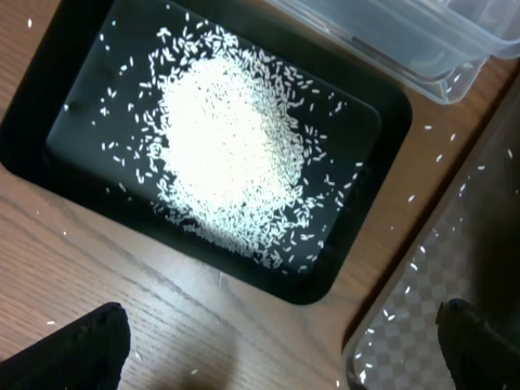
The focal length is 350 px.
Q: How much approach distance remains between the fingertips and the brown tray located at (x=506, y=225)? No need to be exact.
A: approx. 20 cm
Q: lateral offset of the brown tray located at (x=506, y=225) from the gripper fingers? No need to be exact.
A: right: 21 cm
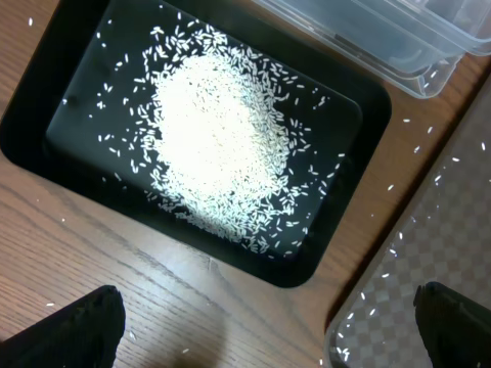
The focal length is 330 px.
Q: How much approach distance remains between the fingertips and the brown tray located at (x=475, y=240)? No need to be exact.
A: approx. 19 cm
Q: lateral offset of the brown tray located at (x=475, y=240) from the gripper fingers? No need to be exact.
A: right: 20 cm
